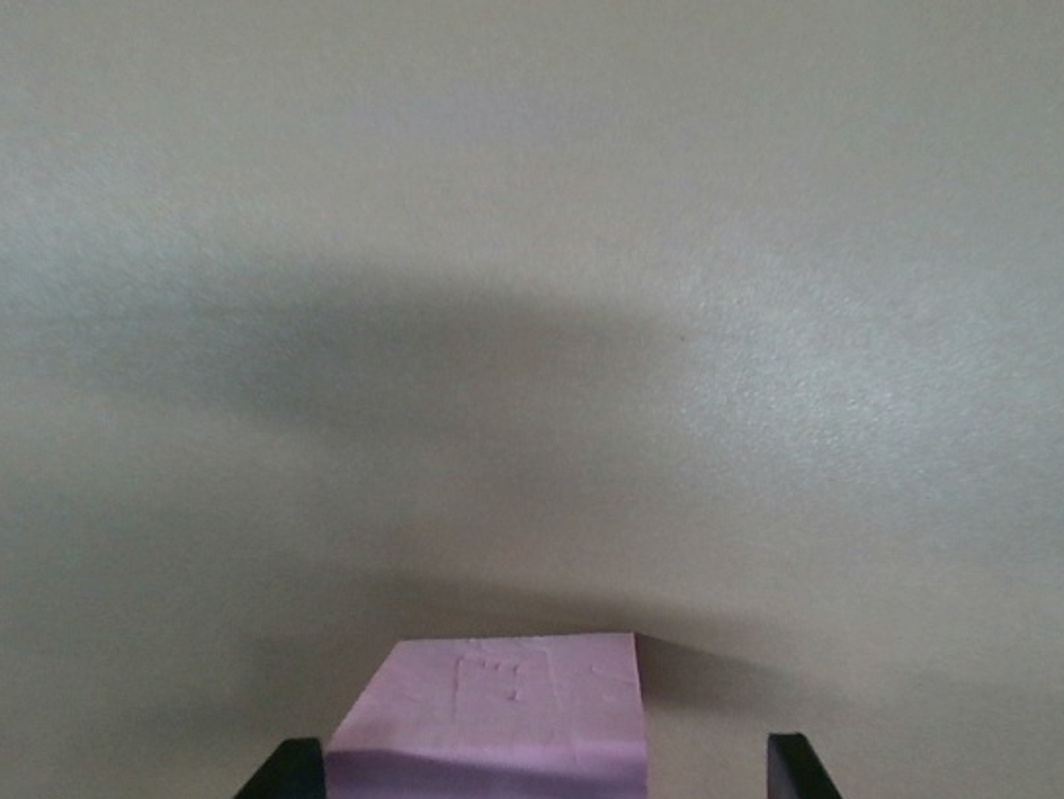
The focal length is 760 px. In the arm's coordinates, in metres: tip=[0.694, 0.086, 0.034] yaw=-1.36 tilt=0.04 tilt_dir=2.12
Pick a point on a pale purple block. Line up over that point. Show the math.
Pale purple block: at (486, 759)
Going straight down, the gripper lands at: (547, 745)
Offset right in the image ≈ -0.010 m
Offset up in the image ≈ 0.008 m
Image right, in the arm's axes = (cos(yaw), sin(yaw)) = (cos(-1.36), sin(-1.36)) = (0.209, -0.978)
Image up, in the arm's axes = (-sin(yaw), cos(yaw)) = (0.978, 0.209)
Move = offset right × image right + offset up × image up = -0.010 × (0.209, -0.978) + 0.008 × (0.978, 0.209) = (0.006, 0.011) m
Goal = tip + move = (0.694, 0.086) + (0.006, 0.011) = (0.700, 0.097) m
Distance to move = √(0.006² + 0.011²) = 0.013 m
Lined up to begin with (within 0.02 m)? 0.013 < 0.02, so yes
